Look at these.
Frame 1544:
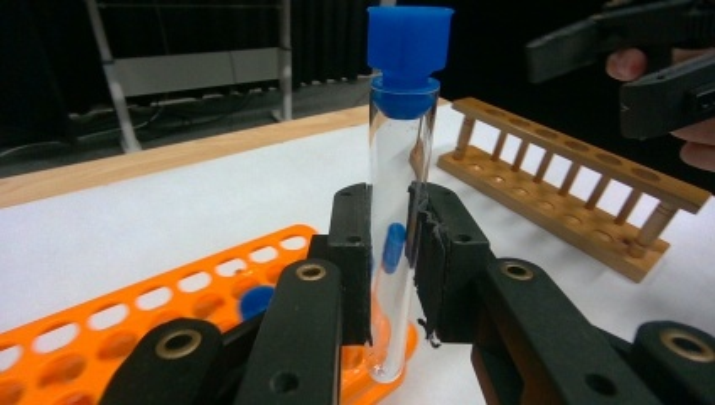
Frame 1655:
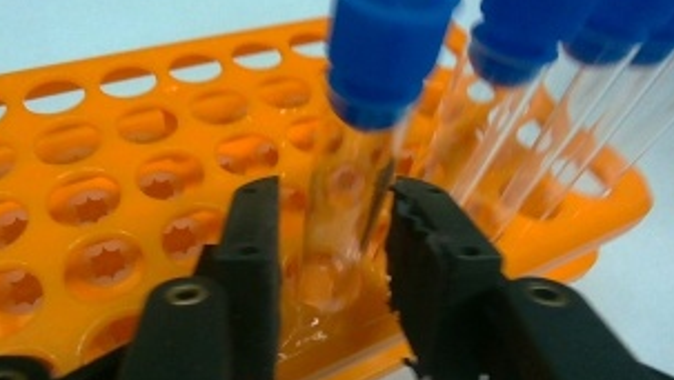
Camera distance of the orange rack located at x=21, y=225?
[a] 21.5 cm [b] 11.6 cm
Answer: [b]
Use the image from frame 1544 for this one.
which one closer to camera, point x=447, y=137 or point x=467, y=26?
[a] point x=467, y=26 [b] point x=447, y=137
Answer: [b]
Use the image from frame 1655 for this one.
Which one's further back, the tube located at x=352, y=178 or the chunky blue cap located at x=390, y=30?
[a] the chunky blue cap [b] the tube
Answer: [b]
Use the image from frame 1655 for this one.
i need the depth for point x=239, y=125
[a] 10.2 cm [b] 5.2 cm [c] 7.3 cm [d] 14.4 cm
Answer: [d]
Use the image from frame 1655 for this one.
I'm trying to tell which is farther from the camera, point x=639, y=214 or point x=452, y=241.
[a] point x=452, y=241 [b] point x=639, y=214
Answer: [b]
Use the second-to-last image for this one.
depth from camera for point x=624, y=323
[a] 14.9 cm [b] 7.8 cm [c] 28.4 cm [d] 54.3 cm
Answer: [c]
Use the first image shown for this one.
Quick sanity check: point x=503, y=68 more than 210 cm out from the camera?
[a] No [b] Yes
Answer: [a]
